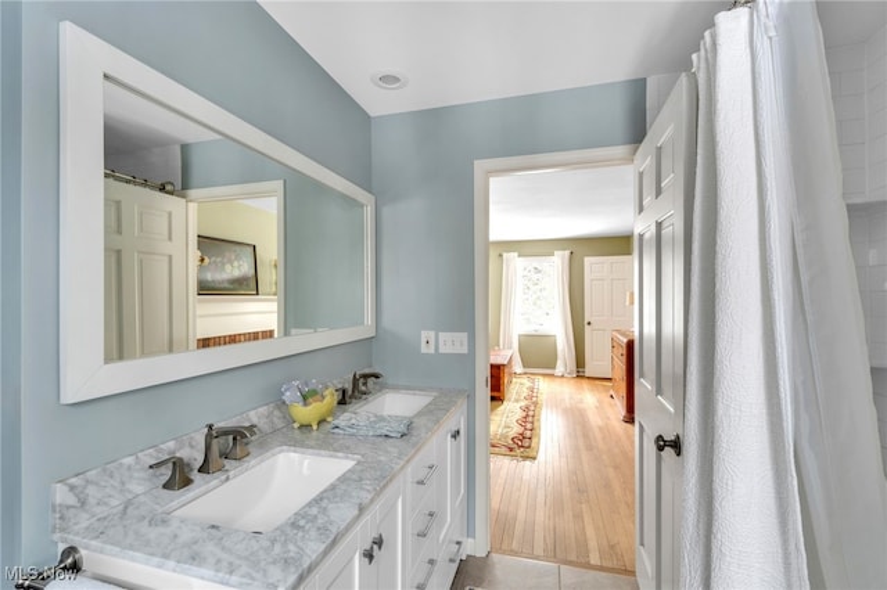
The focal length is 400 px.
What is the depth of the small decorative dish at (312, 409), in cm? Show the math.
Endpoints: (289, 415), (338, 394)
Physical span ~ 19.4 cm
Span in pixels = sqrt((338 - 289)**2 + (415 - 394)**2) = 53 px
Distance = focal length * physical span / span in pixels = 400 * 19.4 / 53 = 146.4 cm
